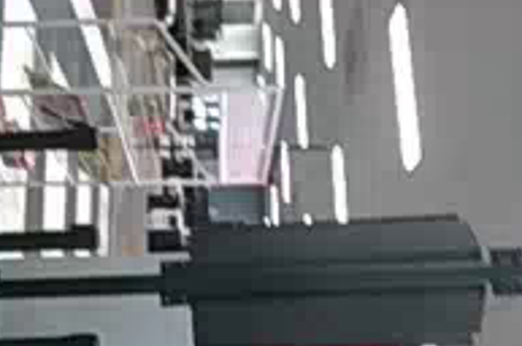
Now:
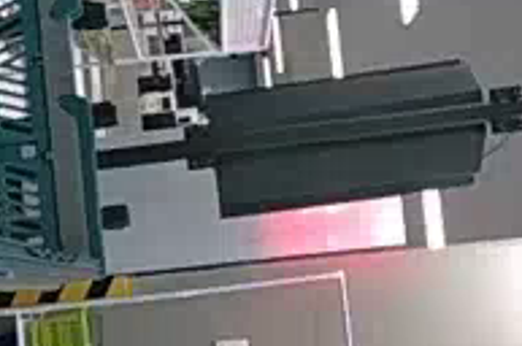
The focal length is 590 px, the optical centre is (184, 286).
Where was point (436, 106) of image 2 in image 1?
[432, 263]
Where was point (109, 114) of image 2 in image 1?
[88, 238]
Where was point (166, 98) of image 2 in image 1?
[173, 216]
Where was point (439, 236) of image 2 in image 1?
out of view
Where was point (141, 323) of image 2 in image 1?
out of view
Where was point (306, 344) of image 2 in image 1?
out of view
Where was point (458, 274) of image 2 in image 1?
out of view
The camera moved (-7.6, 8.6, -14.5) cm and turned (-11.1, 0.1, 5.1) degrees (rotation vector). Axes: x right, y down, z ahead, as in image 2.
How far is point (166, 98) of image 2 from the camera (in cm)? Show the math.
In image 1: (173, 216)
Lens distortion: small
Corrected for the turn = (173, 216) rotated by (11.1, -0.1, -5.1) degrees = (160, 97)
Shift in x = 160 - 166 = -6 px, too small to triangulate
Estimated depth ≈ 863.0 cm
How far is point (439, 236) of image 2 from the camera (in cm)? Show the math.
In image 1: out of view, so can't triangulate
Estimated depth ≈ 382.4 cm
